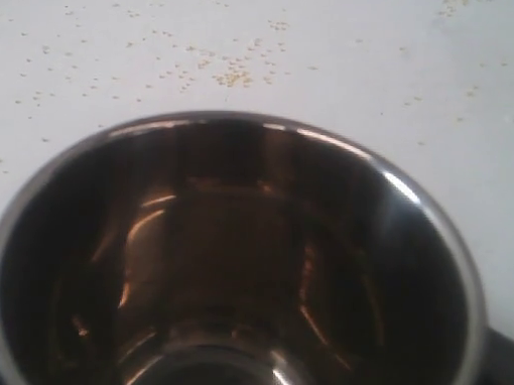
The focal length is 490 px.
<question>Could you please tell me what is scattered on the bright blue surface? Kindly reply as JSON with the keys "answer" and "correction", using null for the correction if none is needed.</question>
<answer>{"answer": "small yellowish-brown grains", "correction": "The surface is whitish-grey, not bright blue."}</answer>
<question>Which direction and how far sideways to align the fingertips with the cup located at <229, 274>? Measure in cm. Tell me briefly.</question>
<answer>My estimate is 0.4 cm right.</answer>
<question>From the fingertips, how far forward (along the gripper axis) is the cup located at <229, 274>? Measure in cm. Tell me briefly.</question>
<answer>Estimated 0.6 cm.</answer>
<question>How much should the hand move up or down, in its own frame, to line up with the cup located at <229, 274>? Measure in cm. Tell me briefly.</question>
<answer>Around 0.2 cm up, I think.</answer>
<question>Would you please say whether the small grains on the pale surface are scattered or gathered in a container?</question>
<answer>Scattered loosely</answer>
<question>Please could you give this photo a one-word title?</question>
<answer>Grains</answer>
